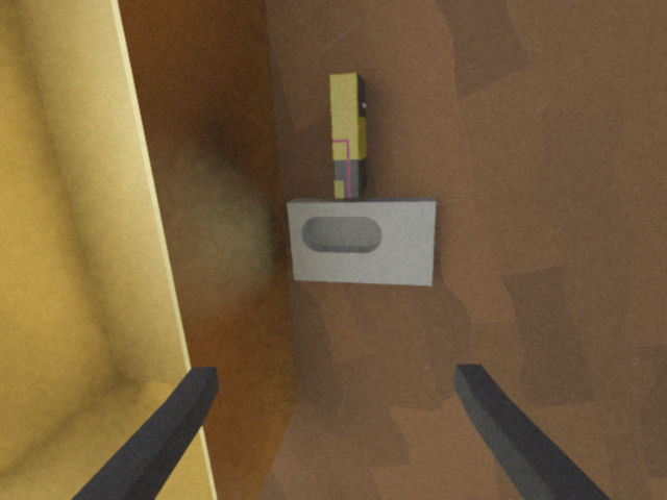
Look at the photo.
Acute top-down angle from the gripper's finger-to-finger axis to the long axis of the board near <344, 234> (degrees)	2°
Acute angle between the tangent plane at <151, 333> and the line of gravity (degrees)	90°
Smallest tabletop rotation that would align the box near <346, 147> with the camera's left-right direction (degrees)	87°
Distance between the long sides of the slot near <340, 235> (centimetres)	2.9 cm
